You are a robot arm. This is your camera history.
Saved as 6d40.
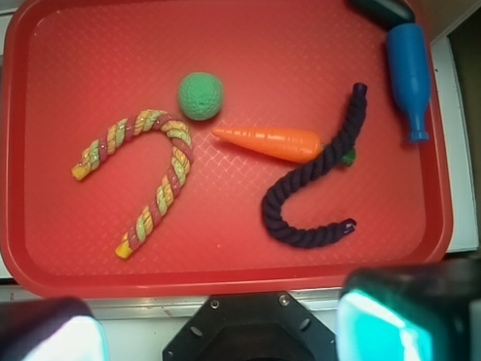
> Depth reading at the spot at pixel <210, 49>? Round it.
I'd say 12 in.
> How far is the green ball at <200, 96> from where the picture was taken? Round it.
Its depth is about 11 in.
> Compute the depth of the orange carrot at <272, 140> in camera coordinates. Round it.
It's 11 in away.
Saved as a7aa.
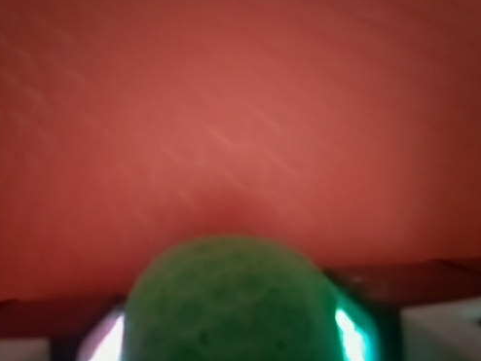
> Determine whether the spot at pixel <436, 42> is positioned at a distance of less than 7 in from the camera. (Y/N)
Y.
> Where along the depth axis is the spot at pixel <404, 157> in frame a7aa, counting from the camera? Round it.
The depth is 3 in.
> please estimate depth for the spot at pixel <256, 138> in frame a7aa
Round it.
3 in or so.
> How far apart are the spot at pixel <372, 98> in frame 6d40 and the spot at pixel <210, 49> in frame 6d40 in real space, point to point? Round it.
Straight line: 6 in.
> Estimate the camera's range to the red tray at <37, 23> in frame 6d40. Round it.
I'd say 12 in.
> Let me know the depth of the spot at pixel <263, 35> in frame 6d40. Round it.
12 in.
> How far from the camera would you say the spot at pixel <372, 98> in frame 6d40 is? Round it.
Looks like 12 in.
